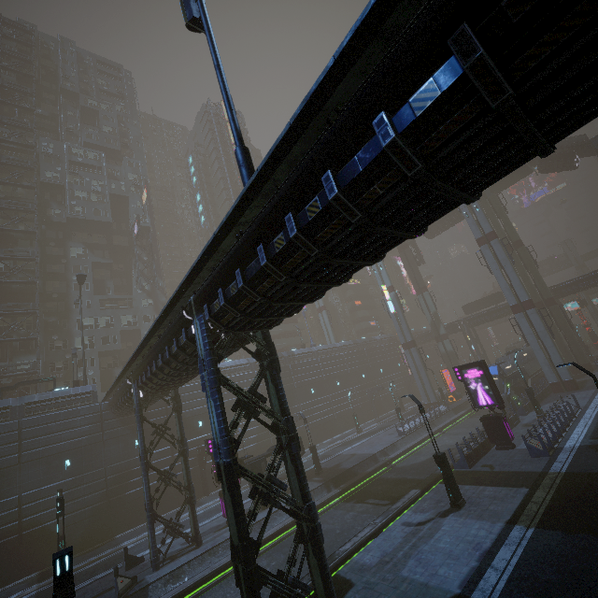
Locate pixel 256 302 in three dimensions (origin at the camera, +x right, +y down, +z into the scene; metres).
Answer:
(-1.30, 0.10, 9.11)

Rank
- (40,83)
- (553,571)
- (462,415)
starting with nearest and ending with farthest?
(553,571), (462,415), (40,83)

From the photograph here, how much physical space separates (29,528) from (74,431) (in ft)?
24.1

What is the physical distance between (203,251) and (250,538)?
350 inches

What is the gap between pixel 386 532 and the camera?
14.7 meters

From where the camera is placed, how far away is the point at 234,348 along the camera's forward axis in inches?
527

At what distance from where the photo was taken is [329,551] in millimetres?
16578

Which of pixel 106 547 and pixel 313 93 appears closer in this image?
pixel 313 93

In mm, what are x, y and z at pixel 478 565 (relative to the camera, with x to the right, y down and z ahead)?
(6462, 9584, 10742)

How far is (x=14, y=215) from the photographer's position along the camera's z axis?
147ft

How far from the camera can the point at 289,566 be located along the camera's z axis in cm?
1022

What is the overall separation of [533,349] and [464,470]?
70.7ft

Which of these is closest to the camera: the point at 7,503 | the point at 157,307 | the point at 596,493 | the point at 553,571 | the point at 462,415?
the point at 553,571

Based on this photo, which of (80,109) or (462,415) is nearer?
(462,415)

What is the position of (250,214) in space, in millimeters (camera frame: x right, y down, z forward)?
(-1275, -2240, 7922)

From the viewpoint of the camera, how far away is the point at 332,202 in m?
5.75

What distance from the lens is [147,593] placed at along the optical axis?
53.2 feet

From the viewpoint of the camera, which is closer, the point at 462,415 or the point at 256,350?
the point at 256,350

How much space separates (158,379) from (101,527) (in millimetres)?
21038

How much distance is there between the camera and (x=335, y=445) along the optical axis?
38781 mm

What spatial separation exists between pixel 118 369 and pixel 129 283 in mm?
16692

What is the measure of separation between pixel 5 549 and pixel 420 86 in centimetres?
3833

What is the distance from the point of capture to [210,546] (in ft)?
62.5
